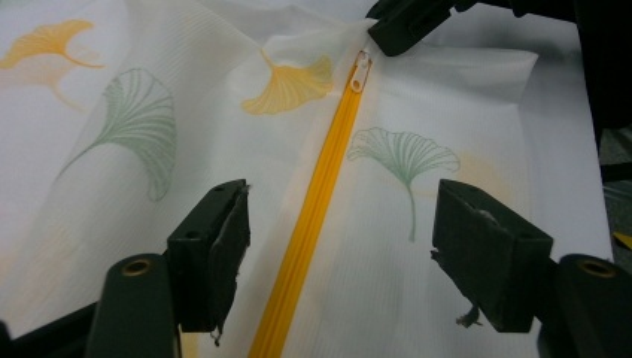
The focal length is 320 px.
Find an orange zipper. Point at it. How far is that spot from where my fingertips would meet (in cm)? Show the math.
Where the fingertips would meet: pixel (343, 200), depth: about 11.4 cm
Orange zipper: pixel (318, 202), depth: about 14.9 cm
Forward = object depth - fingertip depth = 14.9 - 11.4 = 3.5 cm
Right of the fingertips: about -0.9 cm
Down from the fingertips: about 0.3 cm
Total distance = sqrt(forward^2 + right^2 + down^2) = sqrt(3.5^2 + (-0.9)^2 + 0.3^2) = 3.6 cm
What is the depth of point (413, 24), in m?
0.186
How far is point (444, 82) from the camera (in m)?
0.196
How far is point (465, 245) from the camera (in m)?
0.082
